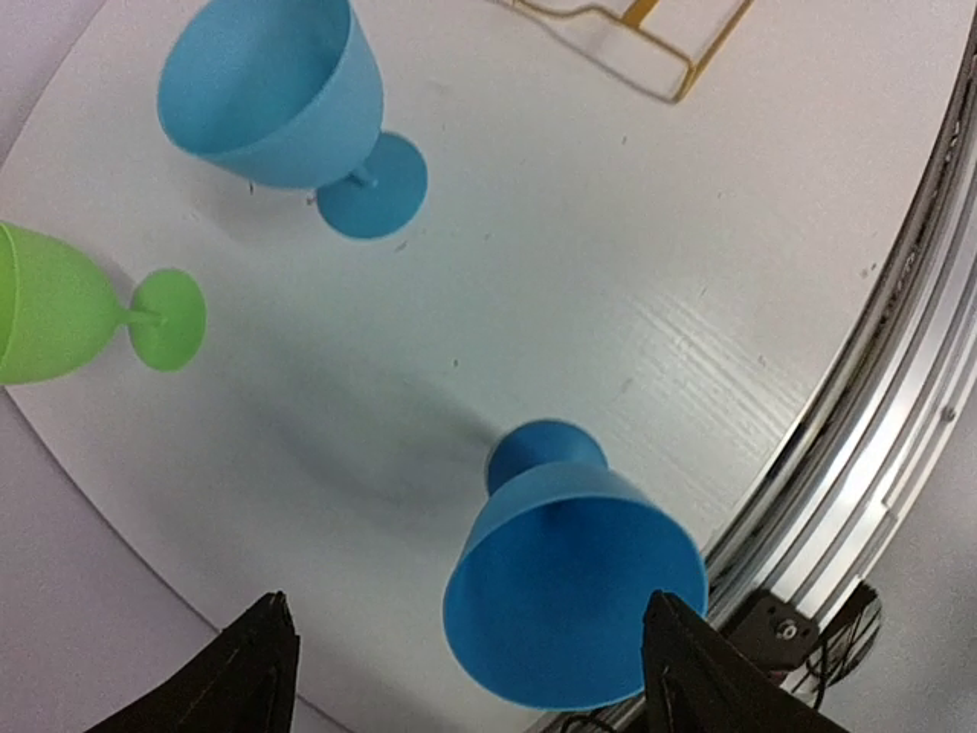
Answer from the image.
Tell me how far the end effector's fingertips are from the silver metal rail at (x=901, y=405). A rough figure will do. Answer: Estimated at 35 cm.
